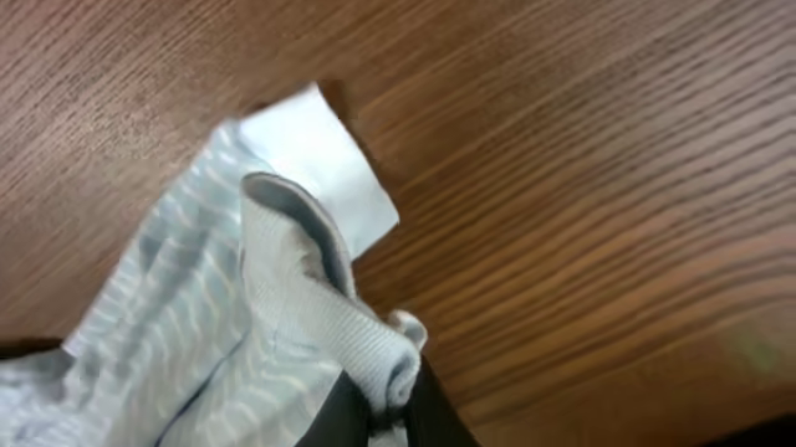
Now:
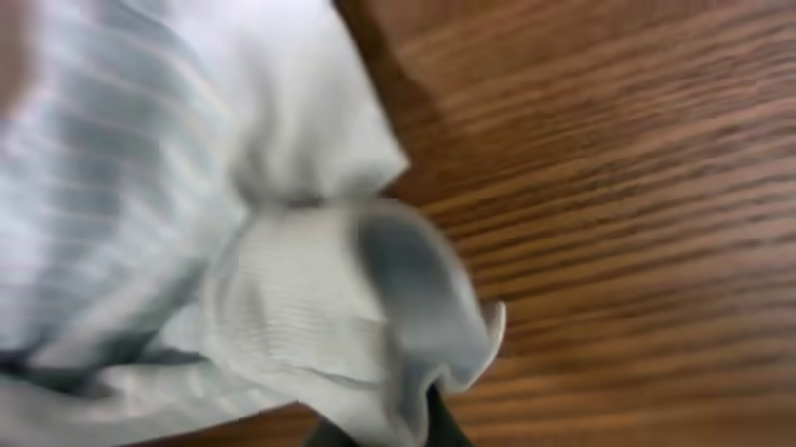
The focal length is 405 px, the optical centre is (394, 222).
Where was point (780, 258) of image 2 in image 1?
[588, 163]
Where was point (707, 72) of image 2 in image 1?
[522, 83]
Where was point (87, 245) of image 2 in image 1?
[194, 269]
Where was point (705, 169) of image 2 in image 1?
[538, 128]
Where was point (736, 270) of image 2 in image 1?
[572, 174]
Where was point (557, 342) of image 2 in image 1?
[499, 245]
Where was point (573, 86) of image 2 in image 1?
[464, 103]
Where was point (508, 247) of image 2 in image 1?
[455, 196]
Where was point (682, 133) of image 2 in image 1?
[521, 113]
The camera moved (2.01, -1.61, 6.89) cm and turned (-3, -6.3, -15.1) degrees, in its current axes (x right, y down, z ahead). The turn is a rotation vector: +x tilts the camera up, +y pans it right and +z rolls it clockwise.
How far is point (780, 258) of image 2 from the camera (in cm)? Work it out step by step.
Same point in image 1: (588, 163)
Lens distortion: small
Corrected for the turn = (588, 163) rotated by (3, 6.3, 15.1) degrees = (659, 200)
Disparity in x = 659 - 780 = -121 px
Pixels from centre = 659 - 394 = 265 px
Depth = (focal length * move right - pixels from centre * move ahead) / disparity = (405 * 2.01 - 265 * 6.89) / (-121) = (814.05 - 1825.85) / (-121) = -1011.8 / (-121) = 8.4 cm
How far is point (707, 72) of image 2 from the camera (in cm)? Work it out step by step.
Same point in image 1: (522, 83)
Lens distortion: small
Corrected for the turn = (522, 83) rotated by (3, 6.3, 15.1) degrees = (613, 99)
Disparity in x = 613 - 707 = -94 px
Pixels from centre = 613 - 394 = 219 px
Depth = (focal length * move right - pixels from centre * move ahead) / disparity = (405 * 2.01 - 219 * 6.89) / (-94) = (814.05 - 1508.91) / (-94) = -694.86 / (-94) = 7.4 cm
